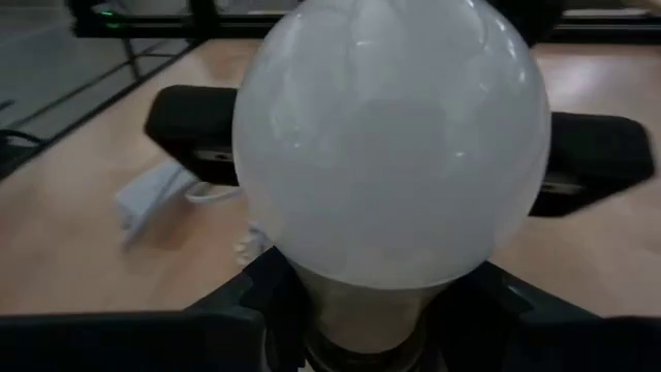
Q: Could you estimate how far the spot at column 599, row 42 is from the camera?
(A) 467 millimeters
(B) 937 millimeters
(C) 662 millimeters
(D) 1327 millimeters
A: A
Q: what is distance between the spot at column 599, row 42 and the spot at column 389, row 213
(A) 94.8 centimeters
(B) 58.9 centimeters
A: B
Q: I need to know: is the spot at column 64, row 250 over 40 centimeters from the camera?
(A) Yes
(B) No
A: B
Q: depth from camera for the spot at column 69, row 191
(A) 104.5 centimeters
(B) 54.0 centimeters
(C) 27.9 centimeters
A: C
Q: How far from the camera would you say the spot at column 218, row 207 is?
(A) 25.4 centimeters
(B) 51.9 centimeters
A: A
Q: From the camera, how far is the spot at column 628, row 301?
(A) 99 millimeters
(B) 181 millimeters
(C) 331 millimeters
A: B
